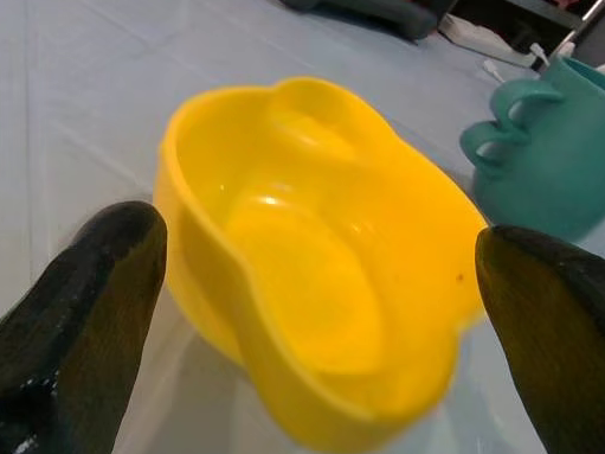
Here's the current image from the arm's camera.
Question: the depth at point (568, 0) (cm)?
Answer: 87 centimetres

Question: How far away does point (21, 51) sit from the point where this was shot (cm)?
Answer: 23 centimetres

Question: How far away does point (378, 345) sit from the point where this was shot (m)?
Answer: 0.18 metres

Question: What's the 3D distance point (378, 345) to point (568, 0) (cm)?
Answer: 95 centimetres

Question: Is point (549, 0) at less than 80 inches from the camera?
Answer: Yes

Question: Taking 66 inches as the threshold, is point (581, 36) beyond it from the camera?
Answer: No

